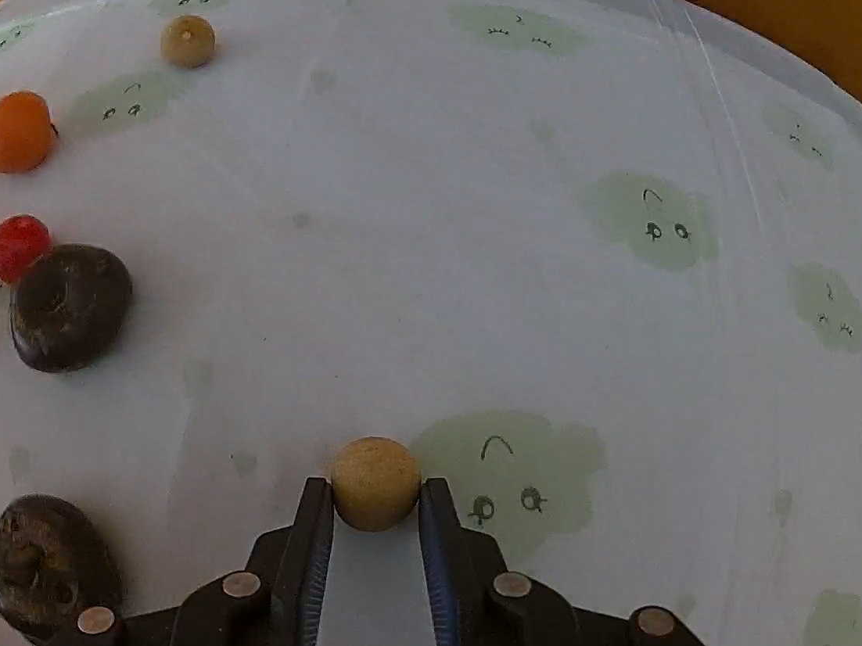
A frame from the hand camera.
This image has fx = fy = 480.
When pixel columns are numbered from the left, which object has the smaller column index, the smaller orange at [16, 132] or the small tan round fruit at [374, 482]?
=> The smaller orange
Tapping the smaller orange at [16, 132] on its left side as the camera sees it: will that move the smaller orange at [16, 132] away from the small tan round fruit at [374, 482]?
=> No
